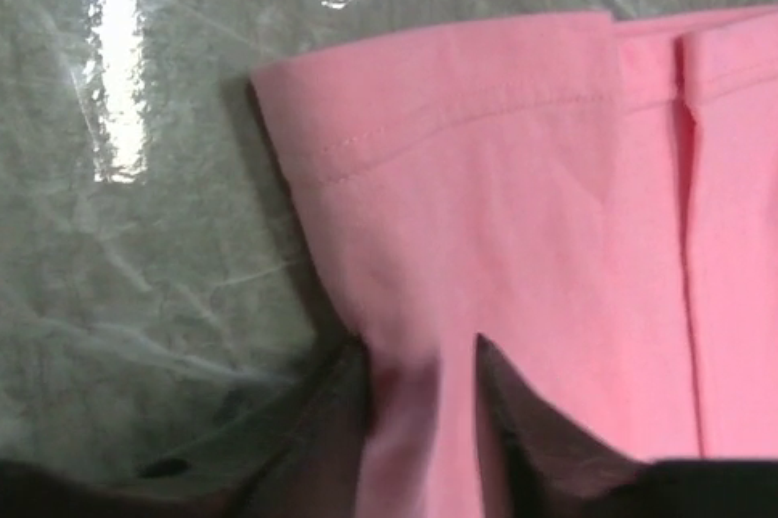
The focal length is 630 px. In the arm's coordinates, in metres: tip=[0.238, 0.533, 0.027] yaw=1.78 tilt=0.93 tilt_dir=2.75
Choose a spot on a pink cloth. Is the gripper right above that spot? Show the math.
Pink cloth: at (568, 185)
Going straight down, the gripper lands at: (412, 351)
Error right in the picture ≈ 0.056 m
Error up in the picture ≈ 0.039 m
Picture right, in the arm's axes = (cos(yaw), sin(yaw)) = (cos(1.78), sin(1.78)) = (-0.208, 0.978)
Picture up, in the arm's axes = (-sin(yaw), cos(yaw)) = (-0.978, -0.208)
Move = error right × picture right + error up × picture up = 0.056 × (-0.208, 0.978) + 0.039 × (-0.978, -0.208) = (-0.050, 0.047) m
Goal = tip + move = (0.238, 0.533) + (-0.050, 0.047) = (0.188, 0.580) m
Length of the move = √((-0.050)² + 0.047²) = 0.069 m
Lined up (within 0.02 m)? 0.069 ≥ 0.02, so no
